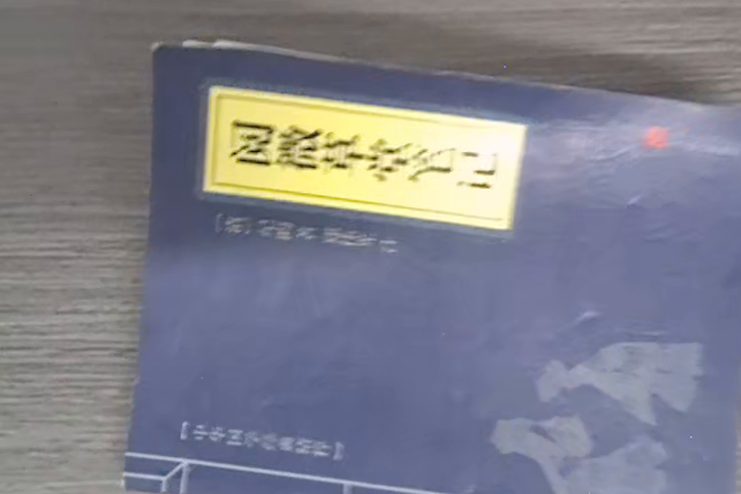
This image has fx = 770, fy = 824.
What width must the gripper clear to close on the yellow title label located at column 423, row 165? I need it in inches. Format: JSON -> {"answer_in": 1.2}
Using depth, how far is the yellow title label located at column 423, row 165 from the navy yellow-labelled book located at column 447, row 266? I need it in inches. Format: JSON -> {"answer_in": 1.2}
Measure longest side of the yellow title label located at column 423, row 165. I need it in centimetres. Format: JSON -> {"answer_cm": 9.2}
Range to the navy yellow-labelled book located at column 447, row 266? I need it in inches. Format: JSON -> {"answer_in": 9.3}
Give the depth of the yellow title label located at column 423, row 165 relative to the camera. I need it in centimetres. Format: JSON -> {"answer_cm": 23.0}
